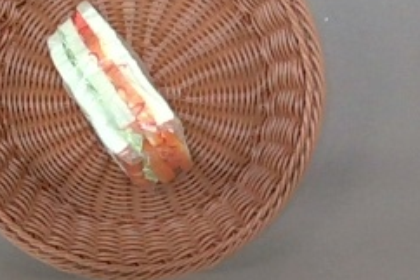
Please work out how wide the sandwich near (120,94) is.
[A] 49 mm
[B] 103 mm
A

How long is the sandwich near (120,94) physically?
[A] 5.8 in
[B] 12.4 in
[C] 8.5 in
A

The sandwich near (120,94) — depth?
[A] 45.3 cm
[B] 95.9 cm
A

